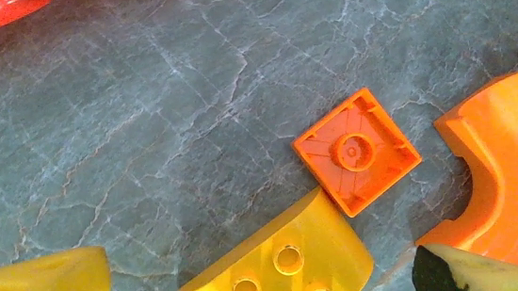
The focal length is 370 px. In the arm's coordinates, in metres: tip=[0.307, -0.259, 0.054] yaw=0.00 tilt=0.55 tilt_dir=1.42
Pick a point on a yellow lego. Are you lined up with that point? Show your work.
Yellow lego: pixel (299, 270)
Where the gripper would land: (251, 245)
Offset right in the image ≈ 0.014 m
Offset up in the image ≈ -0.006 m
Image right, in the arm's axes = (cos(yaw), sin(yaw)) = (cos(0.00), sin(0.00)) = (1.000, 0.000)
Image up, in the arm's axes = (-sin(yaw), cos(yaw)) = (0.000, 1.000)
Move = offset right × image right + offset up × image up = 0.014 × (1.000, 0.000) + (-0.006) × (0.000, 1.000) = (0.014, -0.006) m
Goal = tip + move = (0.307, -0.259) + (0.014, -0.006) = (0.321, -0.265) m
Length of the move = √(0.014² + (-0.006)²) = 0.015 m
Lined up (within 0.02 m)? 0.015 < 0.02, so yes
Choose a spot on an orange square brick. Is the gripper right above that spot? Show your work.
Orange square brick: pixel (355, 151)
Where the gripper would land: (251, 245)
Offset right in the image ≈ 0.037 m
Offset up in the image ≈ 0.030 m
Image right, in the arm's axes = (cos(yaw), sin(yaw)) = (cos(0.00), sin(0.00)) = (1.000, 0.000)
Image up, in the arm's axes = (-sin(yaw), cos(yaw)) = (0.000, 1.000)
Move = offset right × image right + offset up × image up = 0.037 × (1.000, 0.000) + 0.030 × (0.000, 1.000) = (0.037, 0.030) m
Goal = tip + move = (0.307, -0.259) + (0.037, 0.030) = (0.344, -0.229) m
Length of the move = √(0.037² + 0.030²) = 0.048 m
Lined up (within 0.02 m)? 0.048 ≥ 0.02, so no
